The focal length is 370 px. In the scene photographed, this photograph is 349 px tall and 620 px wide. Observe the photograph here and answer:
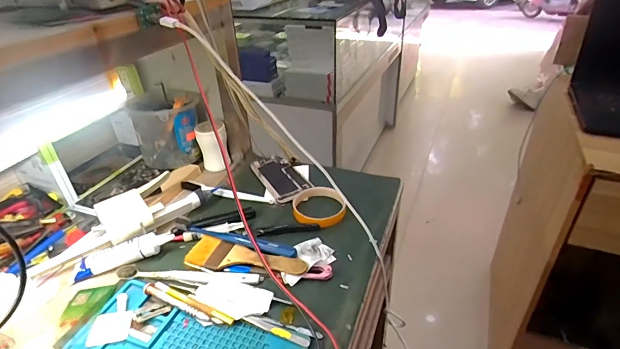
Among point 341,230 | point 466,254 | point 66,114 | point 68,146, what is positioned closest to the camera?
point 66,114

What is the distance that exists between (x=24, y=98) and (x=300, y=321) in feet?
1.165

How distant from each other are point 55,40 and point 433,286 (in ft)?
6.217

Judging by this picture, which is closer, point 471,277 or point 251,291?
point 251,291

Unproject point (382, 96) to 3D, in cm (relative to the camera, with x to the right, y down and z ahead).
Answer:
(45.0, -48.1, 228.4)

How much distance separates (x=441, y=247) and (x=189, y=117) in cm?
149.0

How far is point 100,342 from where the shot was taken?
398 mm

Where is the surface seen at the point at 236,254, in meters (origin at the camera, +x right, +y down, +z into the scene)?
(-0.099, 0.107, 0.498)

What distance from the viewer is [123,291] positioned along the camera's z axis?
0.455 metres

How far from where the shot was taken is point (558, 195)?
2.906 ft

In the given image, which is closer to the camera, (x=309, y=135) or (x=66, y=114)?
(x=66, y=114)

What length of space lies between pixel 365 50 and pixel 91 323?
1355 mm

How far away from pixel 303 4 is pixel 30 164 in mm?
1295

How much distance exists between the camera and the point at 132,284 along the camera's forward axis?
1.523 ft

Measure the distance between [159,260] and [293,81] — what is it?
91.3 centimetres

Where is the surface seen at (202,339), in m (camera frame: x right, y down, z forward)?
(-0.116, 0.179, 0.402)

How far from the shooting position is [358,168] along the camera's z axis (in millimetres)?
2289

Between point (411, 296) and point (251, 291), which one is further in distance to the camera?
point (411, 296)

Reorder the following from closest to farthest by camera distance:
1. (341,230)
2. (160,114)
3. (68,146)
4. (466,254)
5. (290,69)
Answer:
(341,230), (160,114), (68,146), (290,69), (466,254)

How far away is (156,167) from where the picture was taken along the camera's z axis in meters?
0.678

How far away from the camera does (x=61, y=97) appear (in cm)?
38.1

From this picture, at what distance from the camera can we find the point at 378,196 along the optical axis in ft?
2.047

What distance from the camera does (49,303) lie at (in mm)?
449
